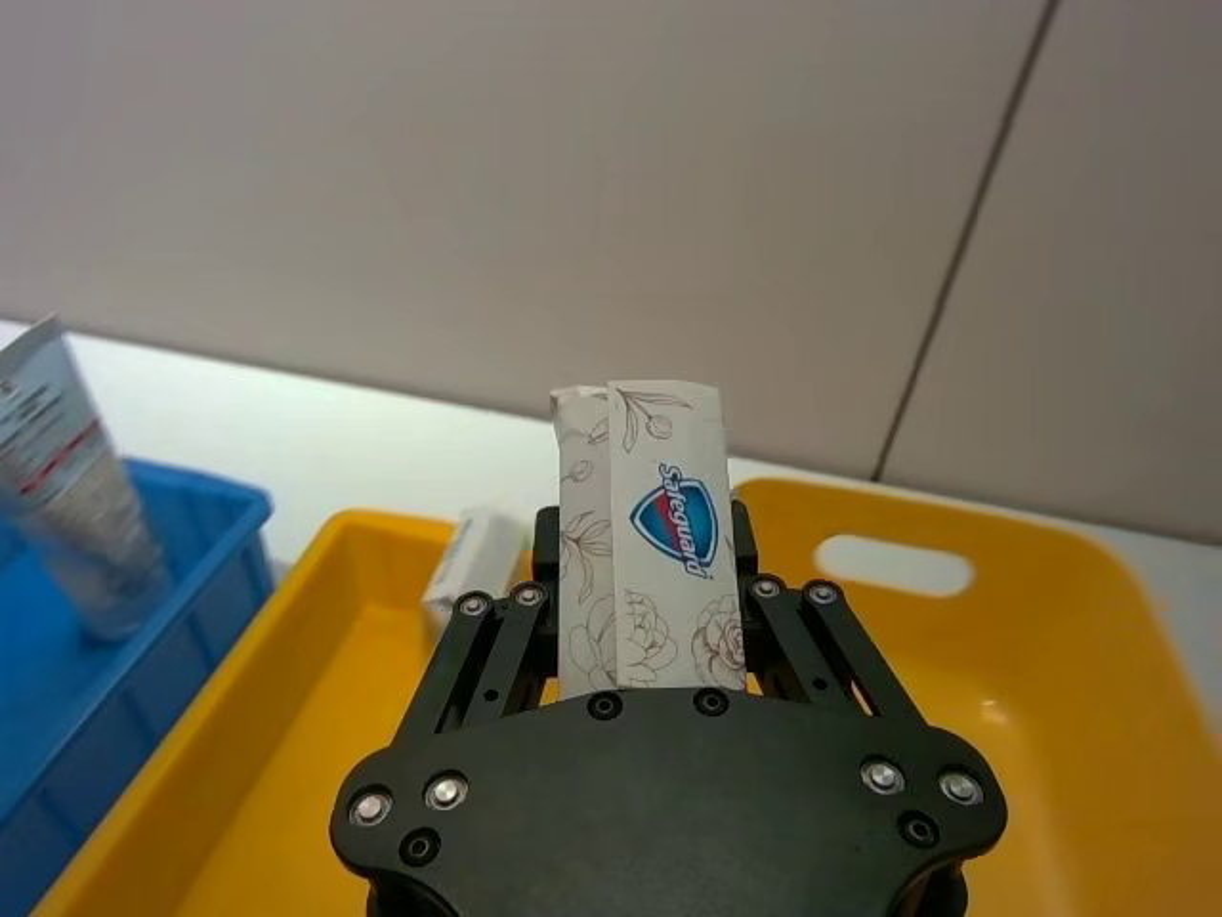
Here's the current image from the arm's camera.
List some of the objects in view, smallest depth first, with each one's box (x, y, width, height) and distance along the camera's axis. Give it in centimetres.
- blue plastic bin: [0, 462, 271, 455], 29.5 cm
- small white box: [422, 508, 103, 121], 33.1 cm
- yellow plastic bin: [36, 481, 1186, 436], 38.8 cm

